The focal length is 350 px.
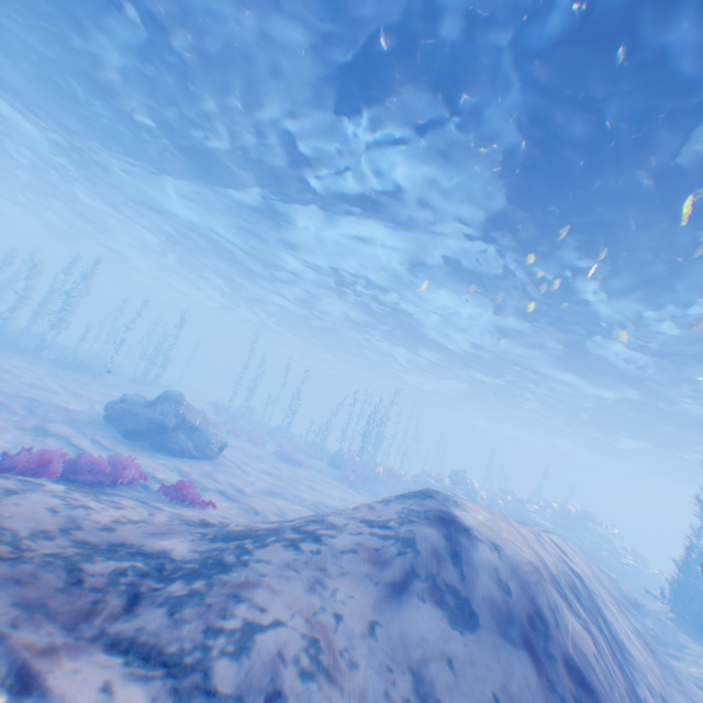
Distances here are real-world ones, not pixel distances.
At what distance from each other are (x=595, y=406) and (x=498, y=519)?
99.2ft

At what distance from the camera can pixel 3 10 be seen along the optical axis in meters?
12.6

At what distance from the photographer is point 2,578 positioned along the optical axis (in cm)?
268

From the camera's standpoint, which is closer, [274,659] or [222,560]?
[274,659]

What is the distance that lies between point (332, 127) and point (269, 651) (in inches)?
531

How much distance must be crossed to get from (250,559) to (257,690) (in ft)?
4.33

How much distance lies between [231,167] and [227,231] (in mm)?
8096

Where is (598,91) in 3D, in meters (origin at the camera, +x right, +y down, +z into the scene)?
(5.57, -5.86, 7.93)

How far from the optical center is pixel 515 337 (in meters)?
22.5

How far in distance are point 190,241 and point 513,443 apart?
234ft

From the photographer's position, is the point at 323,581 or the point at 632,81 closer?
the point at 323,581

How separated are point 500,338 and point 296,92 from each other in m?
18.6

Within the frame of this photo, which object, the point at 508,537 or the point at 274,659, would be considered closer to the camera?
the point at 274,659

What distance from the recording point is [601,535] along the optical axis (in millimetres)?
26578

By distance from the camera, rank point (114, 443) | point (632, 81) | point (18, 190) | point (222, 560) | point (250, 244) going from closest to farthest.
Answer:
point (222, 560), point (632, 81), point (114, 443), point (250, 244), point (18, 190)

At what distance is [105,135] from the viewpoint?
1820 centimetres

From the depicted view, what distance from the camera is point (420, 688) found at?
295 cm

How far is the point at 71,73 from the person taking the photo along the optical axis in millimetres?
14461

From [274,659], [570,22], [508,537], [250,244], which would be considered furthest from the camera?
[250,244]

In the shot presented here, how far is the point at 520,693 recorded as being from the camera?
327cm

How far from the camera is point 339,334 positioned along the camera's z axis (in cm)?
4056

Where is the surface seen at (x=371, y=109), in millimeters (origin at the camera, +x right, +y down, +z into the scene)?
(614, -7321, 10625)

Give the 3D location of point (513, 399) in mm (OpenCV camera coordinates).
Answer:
(17516, 5166, 38000)
